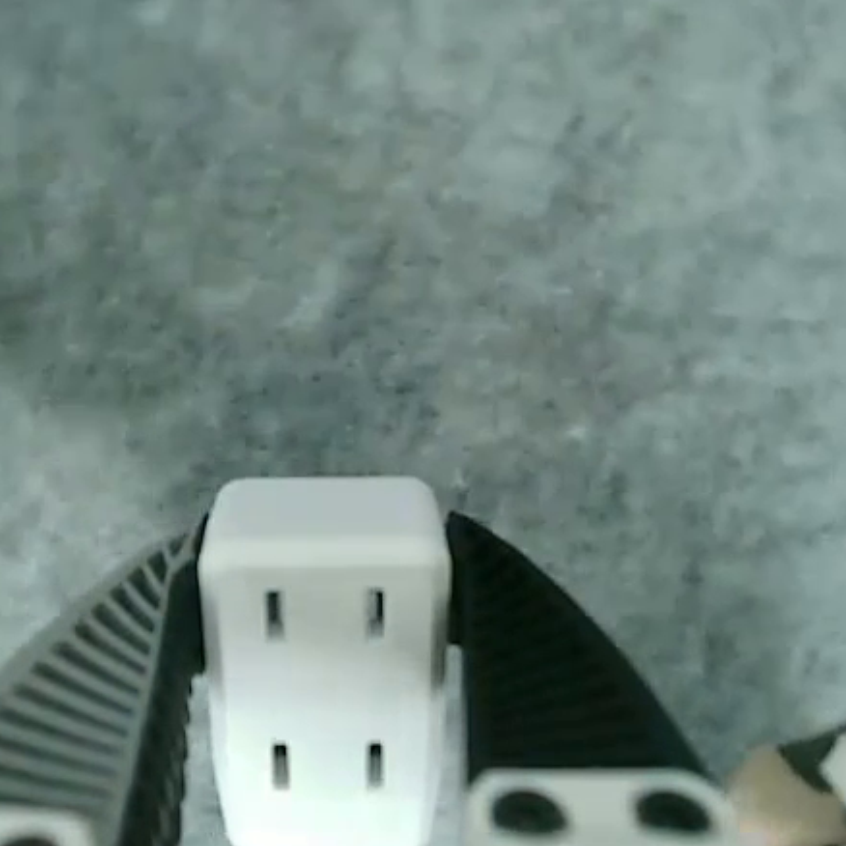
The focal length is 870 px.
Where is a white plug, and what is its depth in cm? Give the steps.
Location: (323, 568)
Edges: (207, 672), (442, 669)
Size in the image = sqrt((442 - 207)^2 + (672 - 669)^2) = 235 px
Physical size ≈ 3.0 cm
Distance from the camera = focal length * physical size / size in the image = 870 * 3.0 / 235 = 11.1 cm
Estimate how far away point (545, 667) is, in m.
0.092
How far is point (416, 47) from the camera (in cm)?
11.7
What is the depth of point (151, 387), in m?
0.135
